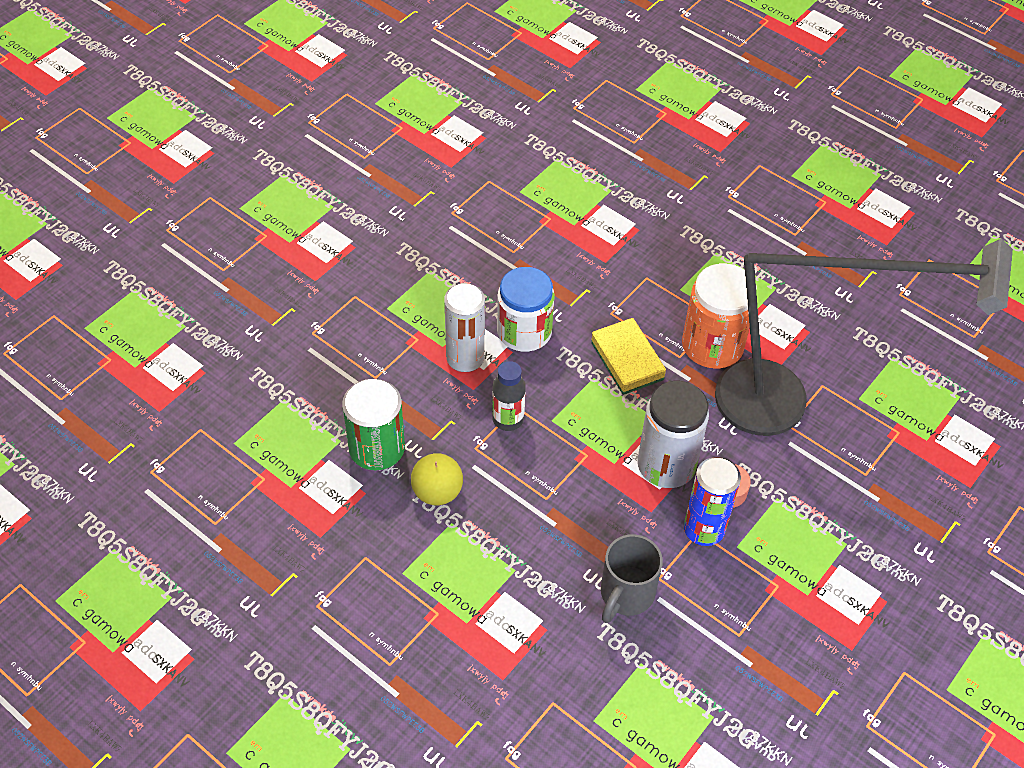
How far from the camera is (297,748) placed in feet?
5.088

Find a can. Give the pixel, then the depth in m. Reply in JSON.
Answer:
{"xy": [374, 424], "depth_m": 1.683}

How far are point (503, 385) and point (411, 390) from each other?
0.164m

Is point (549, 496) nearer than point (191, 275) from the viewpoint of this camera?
Yes

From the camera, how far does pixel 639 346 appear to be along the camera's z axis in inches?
73.48

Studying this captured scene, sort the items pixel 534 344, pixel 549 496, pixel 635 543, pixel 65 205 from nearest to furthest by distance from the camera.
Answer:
pixel 635 543 < pixel 549 496 < pixel 534 344 < pixel 65 205

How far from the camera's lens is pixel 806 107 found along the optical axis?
218.7 cm

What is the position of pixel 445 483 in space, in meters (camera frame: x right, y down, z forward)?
(-0.083, 0.125, 1.699)

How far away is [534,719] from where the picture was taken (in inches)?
62.07

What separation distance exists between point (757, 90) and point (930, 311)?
500mm

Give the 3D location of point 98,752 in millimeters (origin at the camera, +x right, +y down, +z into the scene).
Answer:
(-471, 420, 1544)

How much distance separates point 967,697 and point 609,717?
1.398ft

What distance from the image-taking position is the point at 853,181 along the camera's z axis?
6.866 feet

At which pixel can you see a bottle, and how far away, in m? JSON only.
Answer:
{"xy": [508, 397], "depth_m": 1.749}

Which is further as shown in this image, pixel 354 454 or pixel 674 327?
pixel 674 327

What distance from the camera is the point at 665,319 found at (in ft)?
6.322

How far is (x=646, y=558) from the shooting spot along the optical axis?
165.8 cm

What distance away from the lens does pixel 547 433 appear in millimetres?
1810

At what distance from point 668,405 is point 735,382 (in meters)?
0.211
